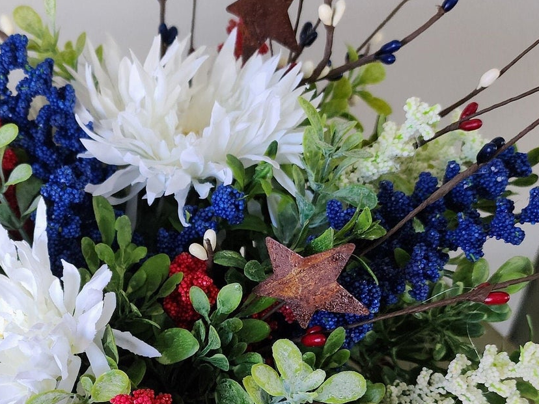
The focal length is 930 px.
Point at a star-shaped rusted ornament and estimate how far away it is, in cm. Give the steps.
Position in the image: (310, 282)
Endpoints: (271, 265), (366, 306)
Apparent size = sqrt((366 - 271)^2 + (306 - 265)^2) = 103 px
Actual size: about 3.6 cm
Depth = focal length * actual size / apparent size = 930 * 3.6 / 103 = 32.5 cm
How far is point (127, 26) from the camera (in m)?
0.61
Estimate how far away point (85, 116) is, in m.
0.40
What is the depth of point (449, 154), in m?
0.42
